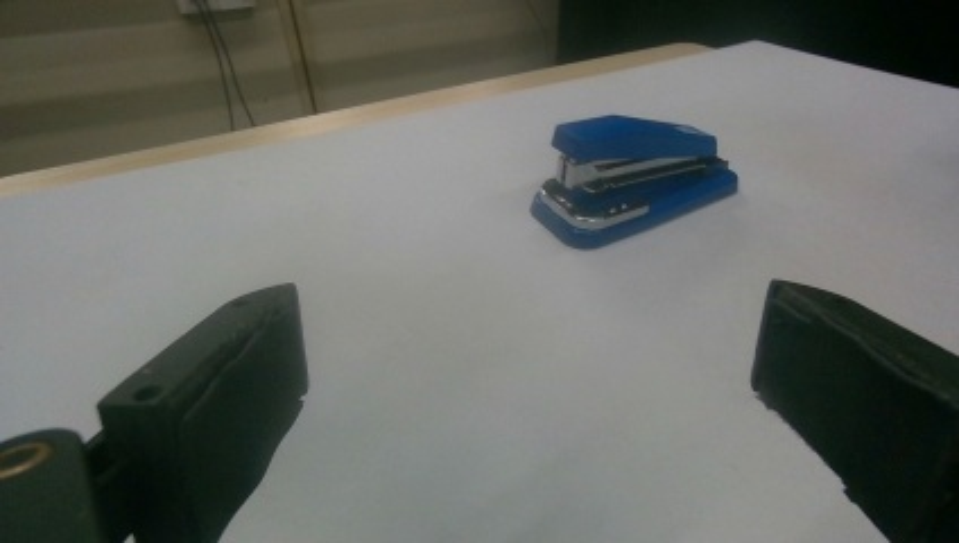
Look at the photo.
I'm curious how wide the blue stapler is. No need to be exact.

about 7 cm

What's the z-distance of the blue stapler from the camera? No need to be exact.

about 29 cm

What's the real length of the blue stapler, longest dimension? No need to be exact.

about 12 cm

